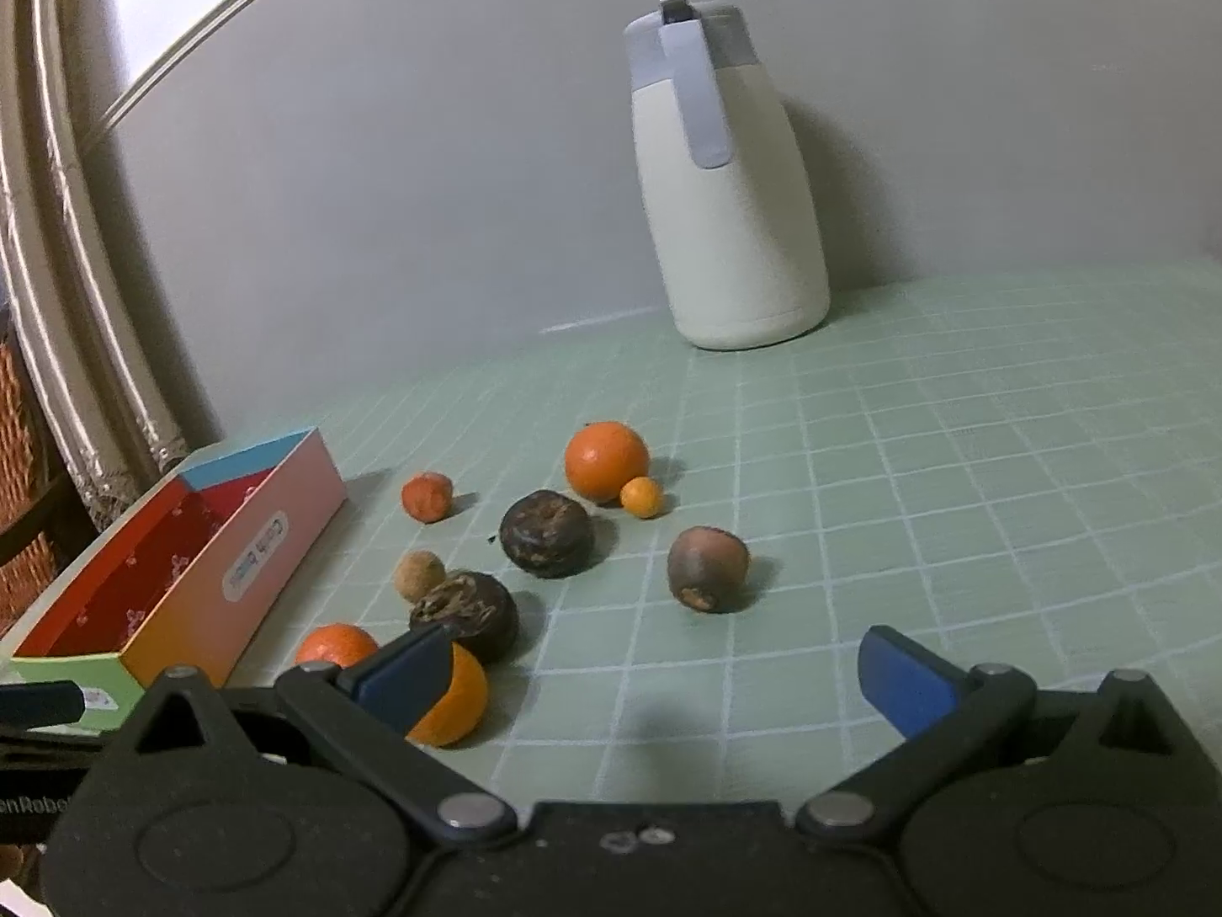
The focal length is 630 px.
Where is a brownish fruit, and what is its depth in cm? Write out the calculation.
Location: (708, 569)
Edge pixels: (701, 612), (713, 527)
Span in the image = √((713 − 701)² + (612 − 527)²) = 86 px
Physical span ≈ 3.2 cm
Distance from the camera = focal length × physical span ÷ span in the image = 630 × 3.2 ÷ 86 = 23.4 cm
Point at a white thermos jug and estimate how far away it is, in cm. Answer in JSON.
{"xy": [725, 189], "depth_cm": 40.0}
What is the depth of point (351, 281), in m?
0.63
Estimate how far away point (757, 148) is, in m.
0.39
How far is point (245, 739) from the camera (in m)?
0.06
